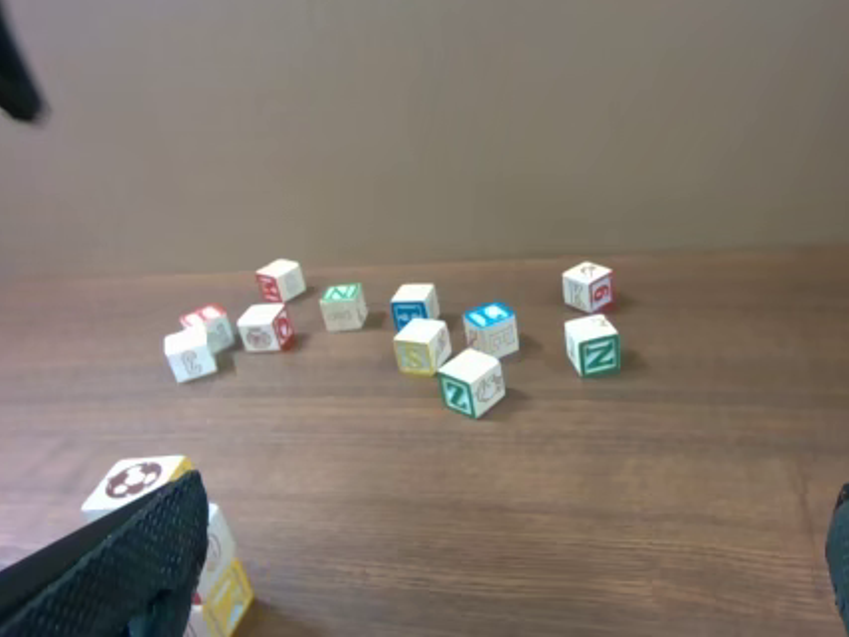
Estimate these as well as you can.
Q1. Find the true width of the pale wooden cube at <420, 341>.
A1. Something like 4 cm.

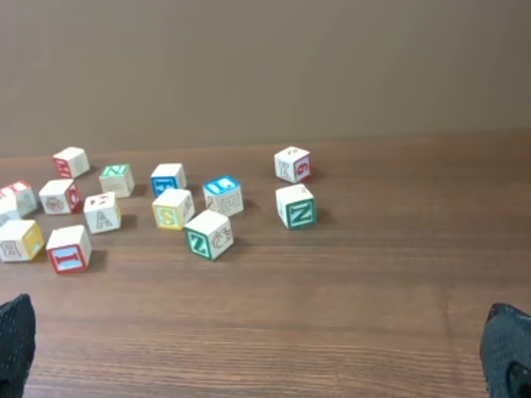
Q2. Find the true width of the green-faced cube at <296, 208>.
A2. Something like 4 cm.

